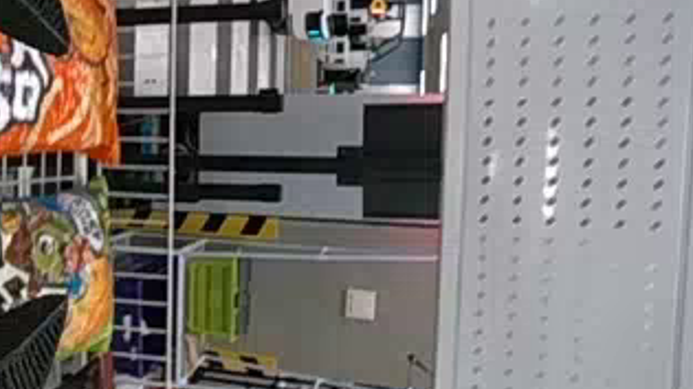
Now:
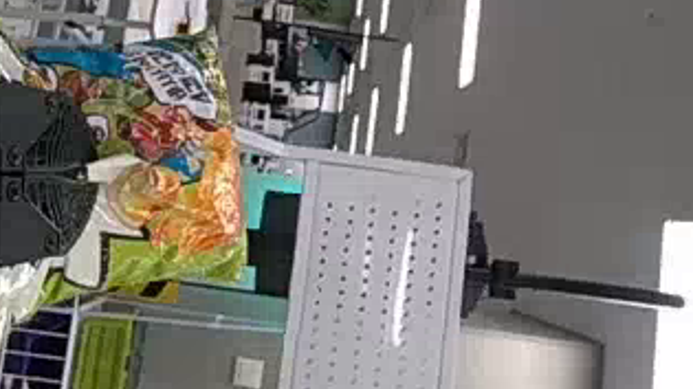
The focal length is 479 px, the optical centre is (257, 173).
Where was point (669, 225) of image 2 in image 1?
out of view
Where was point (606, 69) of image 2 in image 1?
out of view
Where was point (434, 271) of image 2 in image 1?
[665, 115]
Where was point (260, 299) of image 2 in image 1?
[366, 229]
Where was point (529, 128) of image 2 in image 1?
hidden
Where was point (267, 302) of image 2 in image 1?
[373, 230]
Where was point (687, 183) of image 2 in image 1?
out of view
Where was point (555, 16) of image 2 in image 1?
out of view
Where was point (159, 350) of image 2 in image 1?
[266, 287]
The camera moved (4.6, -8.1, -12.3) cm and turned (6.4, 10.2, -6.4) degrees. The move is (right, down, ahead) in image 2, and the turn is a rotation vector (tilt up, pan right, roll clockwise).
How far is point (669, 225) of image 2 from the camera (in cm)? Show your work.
In image 1: out of view, so can't triangulate
Depth ≈ 174.6 cm
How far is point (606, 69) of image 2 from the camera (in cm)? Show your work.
In image 1: out of view, so can't triangulate
Depth ≈ 237.2 cm
